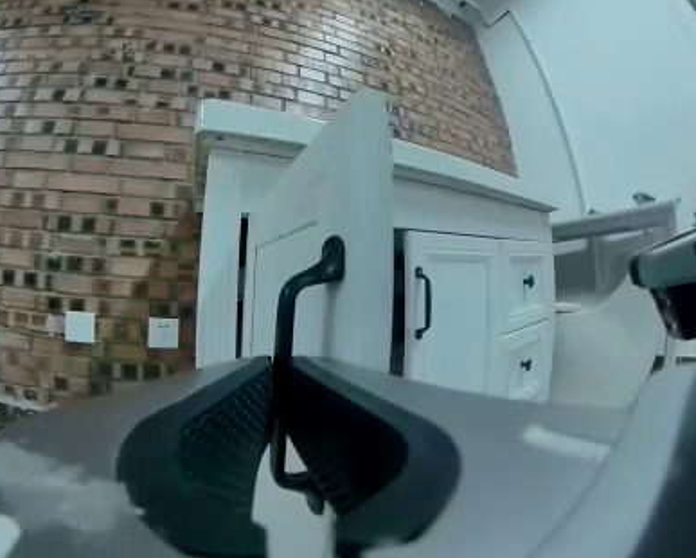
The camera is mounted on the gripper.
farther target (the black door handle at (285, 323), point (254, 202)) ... point (254, 202)
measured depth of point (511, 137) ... 158 cm
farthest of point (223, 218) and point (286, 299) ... point (223, 218)
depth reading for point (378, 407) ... 8 cm
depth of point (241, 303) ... 34 cm
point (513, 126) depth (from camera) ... 156 cm
